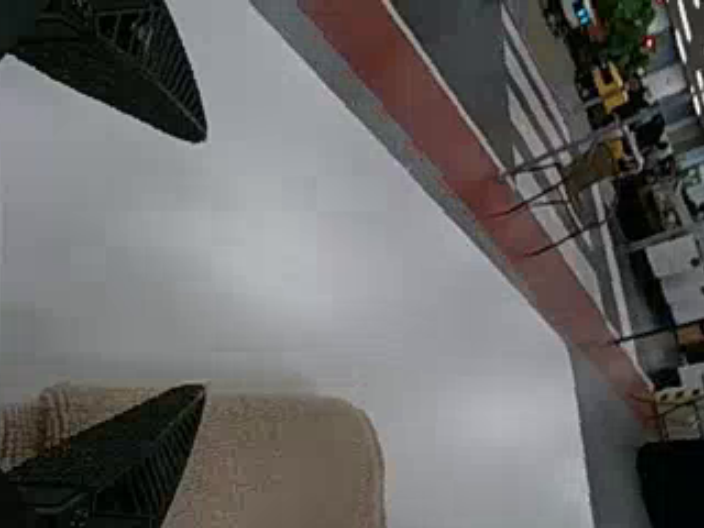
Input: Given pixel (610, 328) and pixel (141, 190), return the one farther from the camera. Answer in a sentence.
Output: In terms of distance to the camera, between pixel (610, 328) and pixel (141, 190) the larger belongs to pixel (610, 328).
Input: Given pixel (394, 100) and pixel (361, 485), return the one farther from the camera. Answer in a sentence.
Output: In terms of distance to the camera, between pixel (394, 100) and pixel (361, 485) the larger belongs to pixel (394, 100).
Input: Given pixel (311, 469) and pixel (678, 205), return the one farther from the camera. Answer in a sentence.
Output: In terms of distance to the camera, between pixel (311, 469) and pixel (678, 205) the larger belongs to pixel (678, 205).
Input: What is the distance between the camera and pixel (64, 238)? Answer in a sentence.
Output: The distance between the lens and pixel (64, 238) is 22.2 cm.
